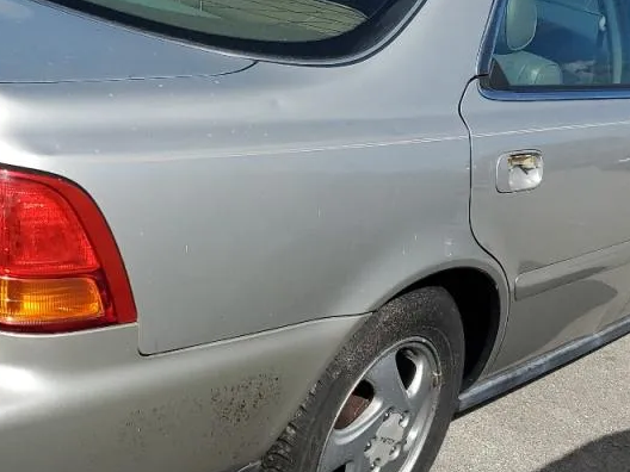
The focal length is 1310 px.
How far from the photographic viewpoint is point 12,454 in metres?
1.99

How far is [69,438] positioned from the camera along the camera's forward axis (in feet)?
6.71

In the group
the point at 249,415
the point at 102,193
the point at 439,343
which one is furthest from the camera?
the point at 439,343

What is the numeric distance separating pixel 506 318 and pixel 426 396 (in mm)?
265

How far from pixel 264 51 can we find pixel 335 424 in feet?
2.57

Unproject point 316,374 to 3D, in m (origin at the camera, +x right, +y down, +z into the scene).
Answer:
(0.00, 0.26, 2.46)

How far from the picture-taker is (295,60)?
2426 mm

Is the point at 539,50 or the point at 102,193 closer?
the point at 102,193

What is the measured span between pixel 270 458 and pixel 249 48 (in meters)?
0.78

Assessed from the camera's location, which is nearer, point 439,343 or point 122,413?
point 122,413

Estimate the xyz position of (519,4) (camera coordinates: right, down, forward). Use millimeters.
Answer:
(454, -518, 2958)

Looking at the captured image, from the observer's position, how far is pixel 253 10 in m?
2.60

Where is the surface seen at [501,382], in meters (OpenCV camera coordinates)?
(0.46, 0.36, 3.27)

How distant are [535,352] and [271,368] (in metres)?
1.22

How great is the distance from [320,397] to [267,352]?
0.77 feet

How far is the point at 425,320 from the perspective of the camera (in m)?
2.74

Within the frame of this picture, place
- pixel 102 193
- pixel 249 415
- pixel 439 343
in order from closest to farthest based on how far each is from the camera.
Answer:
pixel 102 193 → pixel 249 415 → pixel 439 343

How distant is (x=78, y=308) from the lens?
6.55 feet

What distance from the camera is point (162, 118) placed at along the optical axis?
209 cm

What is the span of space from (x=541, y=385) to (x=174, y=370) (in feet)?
7.43

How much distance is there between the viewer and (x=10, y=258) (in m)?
1.94

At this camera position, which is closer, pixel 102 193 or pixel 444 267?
pixel 102 193

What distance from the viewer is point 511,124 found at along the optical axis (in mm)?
2835
